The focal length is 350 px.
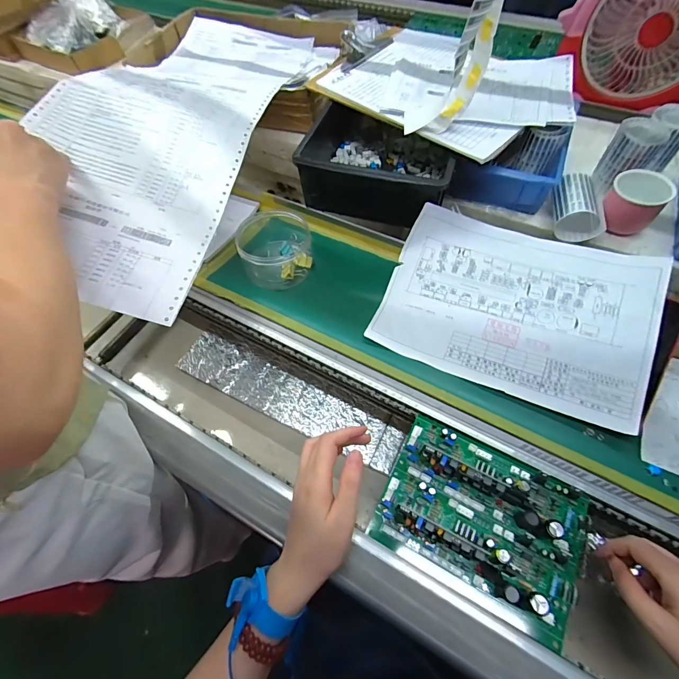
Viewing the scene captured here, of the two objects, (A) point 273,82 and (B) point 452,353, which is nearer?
(B) point 452,353

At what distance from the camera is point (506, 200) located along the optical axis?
0.482 meters

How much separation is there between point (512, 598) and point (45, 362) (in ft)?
1.216

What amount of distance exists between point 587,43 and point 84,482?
3.018 ft

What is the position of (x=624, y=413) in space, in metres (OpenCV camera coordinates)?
(0.288, 0.075, 0.356)

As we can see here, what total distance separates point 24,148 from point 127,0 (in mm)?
1136

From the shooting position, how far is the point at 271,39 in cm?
68.3

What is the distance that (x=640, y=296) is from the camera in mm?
391

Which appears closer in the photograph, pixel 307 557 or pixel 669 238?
pixel 307 557

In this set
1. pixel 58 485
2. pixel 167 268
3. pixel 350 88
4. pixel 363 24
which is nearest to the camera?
pixel 58 485

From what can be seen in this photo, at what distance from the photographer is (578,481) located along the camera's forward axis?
347 mm

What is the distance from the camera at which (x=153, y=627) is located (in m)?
0.902

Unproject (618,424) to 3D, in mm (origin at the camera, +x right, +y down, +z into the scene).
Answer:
(284, 86, 358)

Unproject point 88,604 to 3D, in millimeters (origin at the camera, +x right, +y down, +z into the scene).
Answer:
(-634, 668, 888)

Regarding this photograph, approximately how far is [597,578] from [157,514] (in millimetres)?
474

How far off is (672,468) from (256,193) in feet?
2.055

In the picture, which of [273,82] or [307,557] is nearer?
[307,557]

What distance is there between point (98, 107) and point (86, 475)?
16.79 inches

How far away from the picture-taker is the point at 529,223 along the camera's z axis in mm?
475

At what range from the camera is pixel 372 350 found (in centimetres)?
42.3

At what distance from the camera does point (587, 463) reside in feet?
1.152

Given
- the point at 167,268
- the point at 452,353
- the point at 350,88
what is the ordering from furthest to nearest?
the point at 350,88
the point at 452,353
the point at 167,268

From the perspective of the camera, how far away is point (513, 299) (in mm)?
429
